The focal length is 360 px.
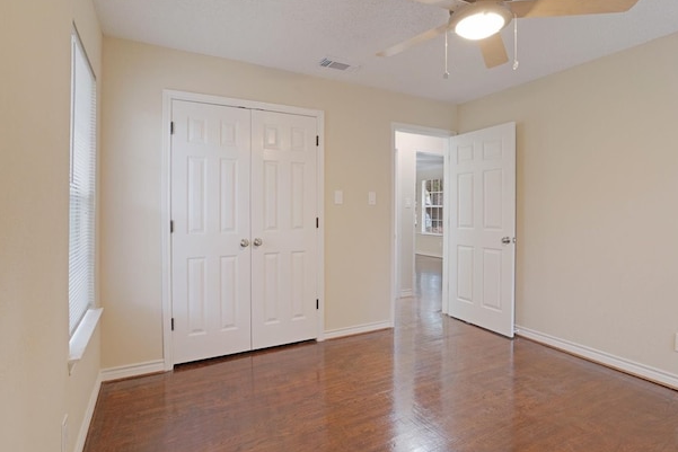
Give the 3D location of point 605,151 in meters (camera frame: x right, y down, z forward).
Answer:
(2.14, -0.60, 2.94)

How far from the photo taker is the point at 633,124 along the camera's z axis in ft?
9.09

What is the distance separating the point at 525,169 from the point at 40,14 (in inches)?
145

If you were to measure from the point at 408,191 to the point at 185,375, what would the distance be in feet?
12.6

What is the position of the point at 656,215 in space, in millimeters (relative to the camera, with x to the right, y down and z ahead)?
(2282, -74, 2650)

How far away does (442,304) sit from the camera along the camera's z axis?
4.45 metres

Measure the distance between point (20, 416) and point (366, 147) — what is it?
10.4ft

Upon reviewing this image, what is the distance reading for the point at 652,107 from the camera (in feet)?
8.75

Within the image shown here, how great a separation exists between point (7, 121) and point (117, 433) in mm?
1766

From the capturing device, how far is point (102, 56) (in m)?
2.48

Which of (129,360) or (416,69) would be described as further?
(416,69)

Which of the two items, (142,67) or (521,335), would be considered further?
(521,335)

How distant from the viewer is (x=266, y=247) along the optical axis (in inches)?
123

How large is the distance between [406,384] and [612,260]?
1925 millimetres

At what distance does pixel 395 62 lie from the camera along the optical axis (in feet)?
9.89

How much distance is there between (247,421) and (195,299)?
3.66 ft

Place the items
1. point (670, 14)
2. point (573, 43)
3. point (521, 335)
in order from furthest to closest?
point (521, 335) > point (573, 43) > point (670, 14)

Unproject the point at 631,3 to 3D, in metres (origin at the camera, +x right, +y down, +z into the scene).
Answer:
(1.20, -0.91, 1.50)

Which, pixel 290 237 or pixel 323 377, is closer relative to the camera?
pixel 323 377

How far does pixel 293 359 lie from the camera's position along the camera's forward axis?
117 inches

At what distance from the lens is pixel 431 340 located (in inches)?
135

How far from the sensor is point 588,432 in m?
2.01

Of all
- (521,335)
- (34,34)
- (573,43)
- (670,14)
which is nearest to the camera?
(34,34)
